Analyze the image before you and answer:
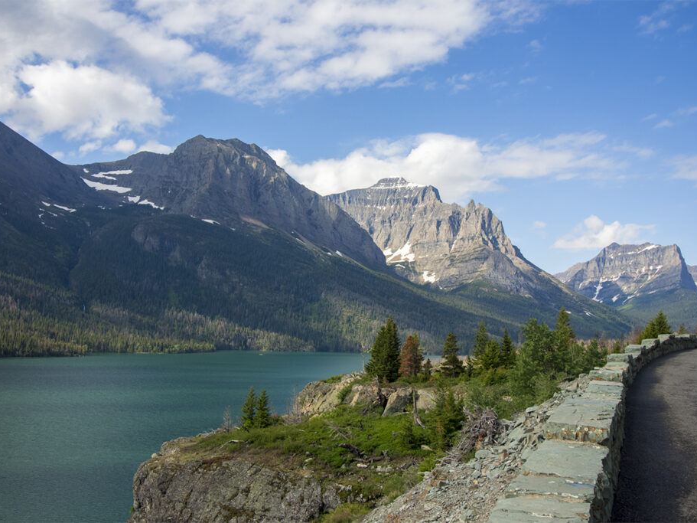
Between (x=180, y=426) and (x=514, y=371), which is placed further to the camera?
(x=180, y=426)

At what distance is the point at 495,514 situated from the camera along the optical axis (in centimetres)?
686

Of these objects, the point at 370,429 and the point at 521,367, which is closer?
the point at 521,367

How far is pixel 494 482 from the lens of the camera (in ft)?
33.8

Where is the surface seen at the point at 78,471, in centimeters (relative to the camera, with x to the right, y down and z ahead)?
(-3039, 2367, 5457)

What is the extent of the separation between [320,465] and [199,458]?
35.6ft

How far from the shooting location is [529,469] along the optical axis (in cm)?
811

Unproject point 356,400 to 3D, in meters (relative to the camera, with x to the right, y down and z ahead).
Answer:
(0.71, 13.06, 45.79)

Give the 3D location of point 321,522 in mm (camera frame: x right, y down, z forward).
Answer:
(-1596, 15567, 29140)

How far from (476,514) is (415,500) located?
451cm

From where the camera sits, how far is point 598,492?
7382 mm

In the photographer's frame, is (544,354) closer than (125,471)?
Yes

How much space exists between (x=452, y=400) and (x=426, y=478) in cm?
1263

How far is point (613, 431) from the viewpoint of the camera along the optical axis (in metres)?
10.2

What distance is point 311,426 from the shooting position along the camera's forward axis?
40.5 meters

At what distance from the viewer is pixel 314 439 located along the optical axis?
36720 mm

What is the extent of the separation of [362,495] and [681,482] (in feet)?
78.0

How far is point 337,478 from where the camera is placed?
32346mm

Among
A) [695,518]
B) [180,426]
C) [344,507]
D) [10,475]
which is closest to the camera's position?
[695,518]

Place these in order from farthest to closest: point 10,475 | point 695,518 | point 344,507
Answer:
1. point 10,475
2. point 344,507
3. point 695,518

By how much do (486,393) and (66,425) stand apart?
73461 mm

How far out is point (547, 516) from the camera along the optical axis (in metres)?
6.57

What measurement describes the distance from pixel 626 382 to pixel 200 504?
3021 centimetres
